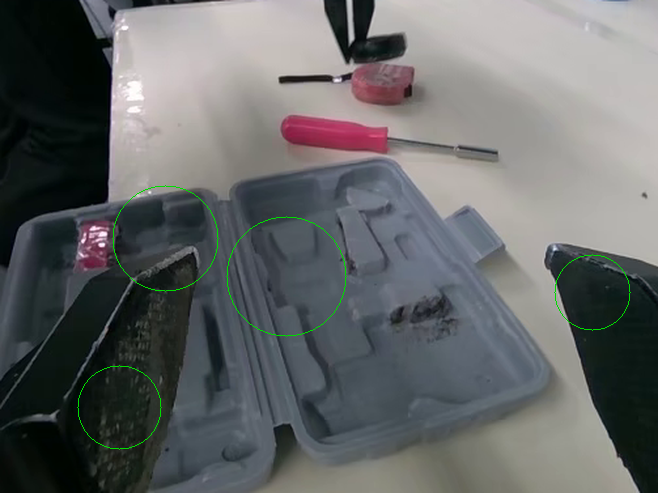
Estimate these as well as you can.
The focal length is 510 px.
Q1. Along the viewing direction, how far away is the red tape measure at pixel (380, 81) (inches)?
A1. roughly 17.9 inches

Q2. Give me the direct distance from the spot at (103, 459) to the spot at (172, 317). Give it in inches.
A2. roughly 1.1 inches

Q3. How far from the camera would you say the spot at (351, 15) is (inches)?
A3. roughly 19.8 inches

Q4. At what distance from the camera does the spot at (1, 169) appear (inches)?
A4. roughly 36.6 inches

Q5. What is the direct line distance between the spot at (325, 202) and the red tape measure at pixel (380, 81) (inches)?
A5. roughly 6.7 inches

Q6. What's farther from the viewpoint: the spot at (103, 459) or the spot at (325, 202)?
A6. the spot at (325, 202)

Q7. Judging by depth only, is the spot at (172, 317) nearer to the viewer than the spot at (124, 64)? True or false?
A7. true

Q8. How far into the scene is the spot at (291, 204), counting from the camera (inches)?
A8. roughly 13.5 inches

